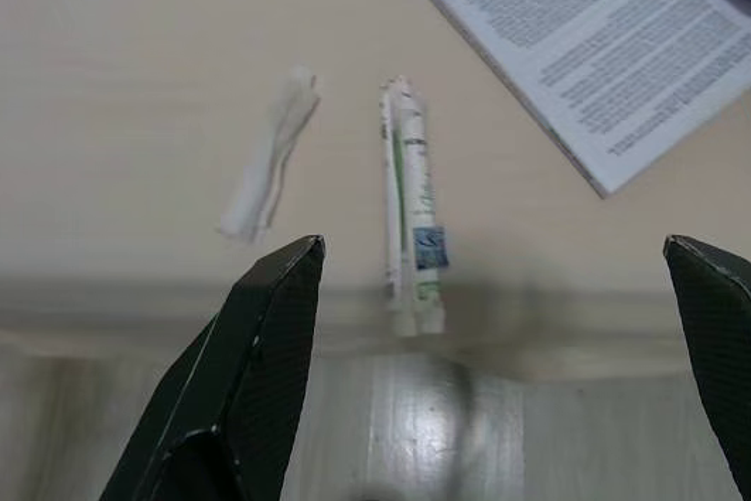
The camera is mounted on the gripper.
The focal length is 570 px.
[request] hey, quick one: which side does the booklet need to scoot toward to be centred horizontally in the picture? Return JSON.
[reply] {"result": "left"}
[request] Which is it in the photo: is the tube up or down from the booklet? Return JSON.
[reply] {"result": "down"}
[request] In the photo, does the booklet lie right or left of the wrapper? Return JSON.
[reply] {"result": "right"}
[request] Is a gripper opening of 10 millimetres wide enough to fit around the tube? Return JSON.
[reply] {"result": false}
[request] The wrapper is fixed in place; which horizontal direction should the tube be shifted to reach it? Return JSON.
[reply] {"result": "left"}
